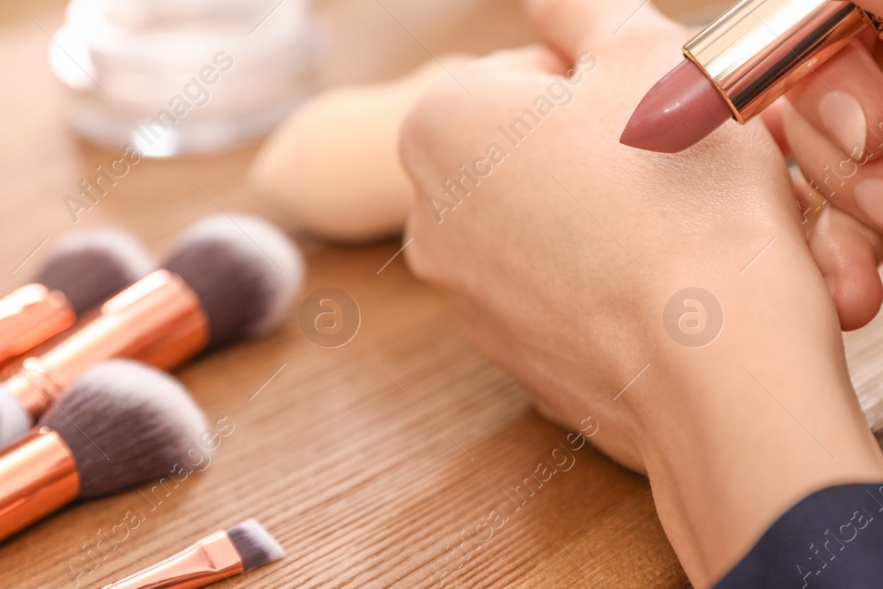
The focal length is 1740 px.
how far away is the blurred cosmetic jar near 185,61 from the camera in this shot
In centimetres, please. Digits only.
40.0

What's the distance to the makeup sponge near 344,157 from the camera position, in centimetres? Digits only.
36.2

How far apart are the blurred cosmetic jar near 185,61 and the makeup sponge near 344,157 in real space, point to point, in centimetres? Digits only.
5.9

